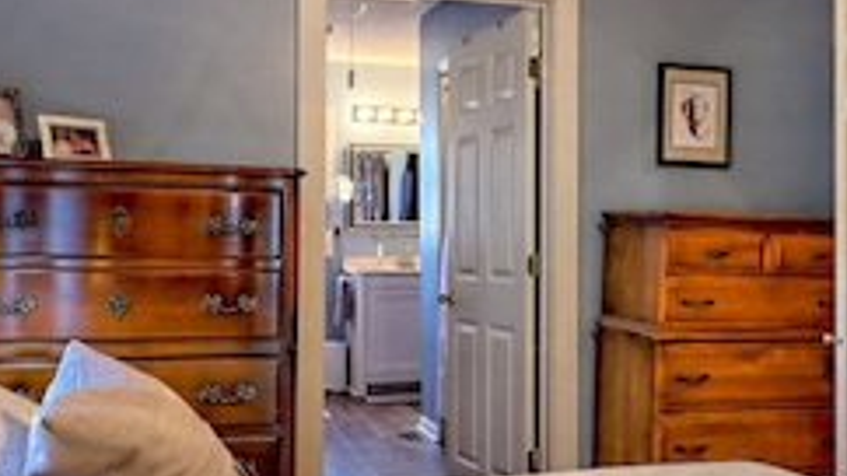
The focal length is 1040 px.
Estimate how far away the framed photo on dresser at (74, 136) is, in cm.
313.3
